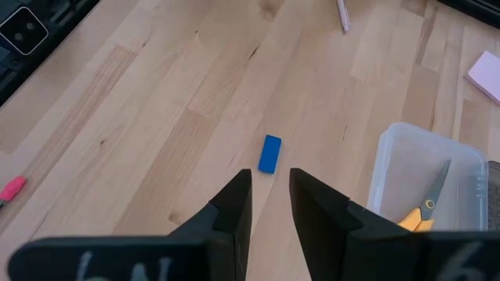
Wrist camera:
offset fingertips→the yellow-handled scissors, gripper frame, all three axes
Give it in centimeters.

From the current fingertip position, the yellow-handled scissors is reached by moving 20.1 centimetres right, 15.2 centimetres down and 16.1 centimetres forward.

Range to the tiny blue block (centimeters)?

The camera sees the tiny blue block at a depth of 32.0 centimetres.

